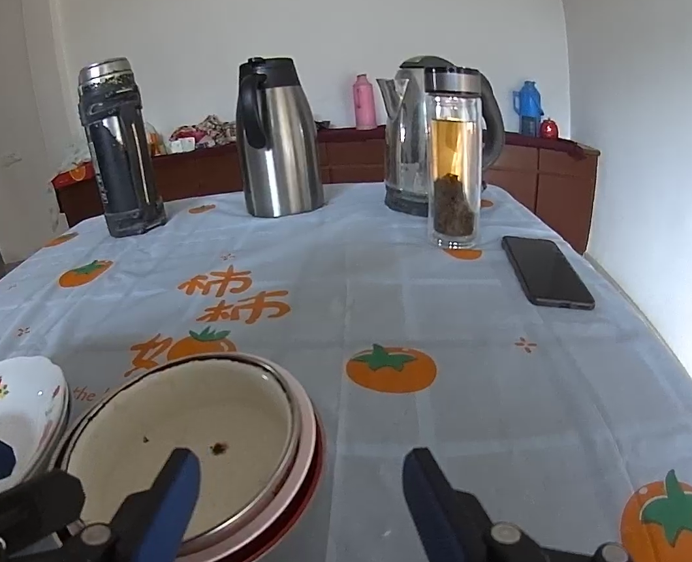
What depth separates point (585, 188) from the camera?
207.2 centimetres

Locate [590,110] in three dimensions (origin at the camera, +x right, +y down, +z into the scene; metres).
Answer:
(1.514, -1.116, 1.979)

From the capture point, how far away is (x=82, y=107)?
0.530m

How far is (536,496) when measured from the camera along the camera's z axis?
0.560 ft

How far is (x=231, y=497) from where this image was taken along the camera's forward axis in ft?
0.392

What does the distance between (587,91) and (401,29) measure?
46.85 inches

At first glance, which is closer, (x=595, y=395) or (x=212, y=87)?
(x=595, y=395)

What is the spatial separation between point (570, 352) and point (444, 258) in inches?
7.51

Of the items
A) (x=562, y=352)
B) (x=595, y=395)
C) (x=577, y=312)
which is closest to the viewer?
(x=595, y=395)

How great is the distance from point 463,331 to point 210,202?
605 millimetres

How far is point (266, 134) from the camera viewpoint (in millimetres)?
543

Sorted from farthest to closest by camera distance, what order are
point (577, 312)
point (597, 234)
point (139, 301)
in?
point (597, 234) → point (139, 301) → point (577, 312)

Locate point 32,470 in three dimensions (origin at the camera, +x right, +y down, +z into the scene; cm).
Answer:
(-16.2, 9.2, 14.3)

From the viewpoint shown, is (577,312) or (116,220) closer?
(577,312)

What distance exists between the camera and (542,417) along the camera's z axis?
221mm

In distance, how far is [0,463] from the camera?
11.2 centimetres

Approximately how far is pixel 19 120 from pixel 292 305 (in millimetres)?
3692

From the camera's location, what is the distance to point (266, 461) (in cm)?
13.3

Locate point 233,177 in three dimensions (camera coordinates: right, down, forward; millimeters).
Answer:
(-638, -626, 2238)

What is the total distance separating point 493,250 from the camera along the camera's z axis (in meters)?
0.460

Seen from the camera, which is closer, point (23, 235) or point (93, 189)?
point (93, 189)

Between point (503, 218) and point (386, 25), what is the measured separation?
218.4cm

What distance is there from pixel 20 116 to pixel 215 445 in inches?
150.04
